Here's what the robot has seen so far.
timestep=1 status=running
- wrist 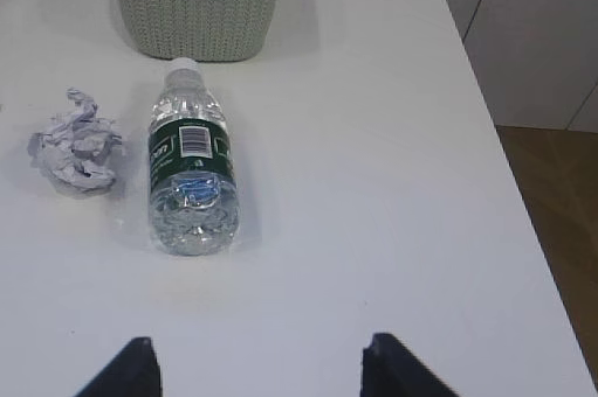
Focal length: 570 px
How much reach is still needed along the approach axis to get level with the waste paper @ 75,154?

29.8 centimetres.

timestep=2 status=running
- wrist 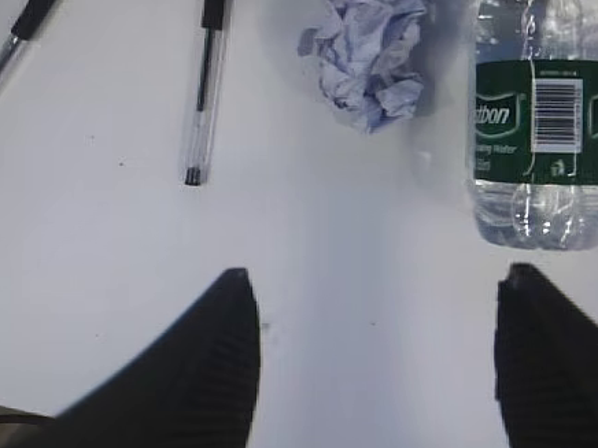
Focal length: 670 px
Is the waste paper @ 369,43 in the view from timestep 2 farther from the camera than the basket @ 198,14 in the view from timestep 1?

No.

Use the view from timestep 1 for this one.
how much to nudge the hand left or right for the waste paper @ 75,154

Left: 12.4 centimetres.

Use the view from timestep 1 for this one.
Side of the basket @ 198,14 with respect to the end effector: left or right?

Left.

